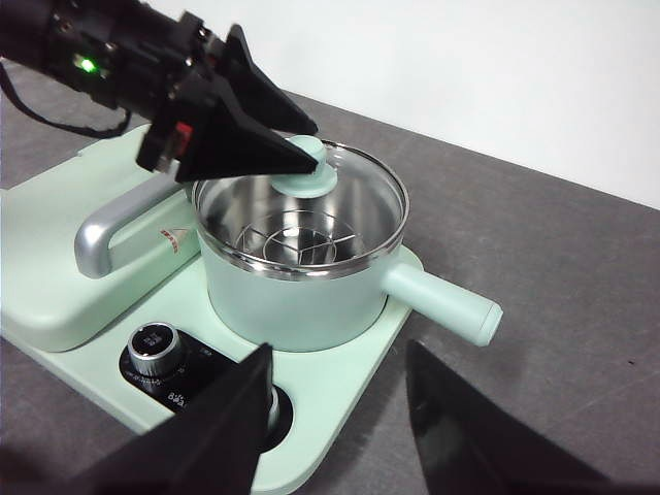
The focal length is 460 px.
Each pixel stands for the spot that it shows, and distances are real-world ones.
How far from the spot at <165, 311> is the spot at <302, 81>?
approx. 547 millimeters
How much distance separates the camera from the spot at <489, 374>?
approx. 414 millimeters
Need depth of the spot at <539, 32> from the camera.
approx. 587 millimeters
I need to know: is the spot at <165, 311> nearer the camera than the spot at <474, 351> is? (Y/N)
Y
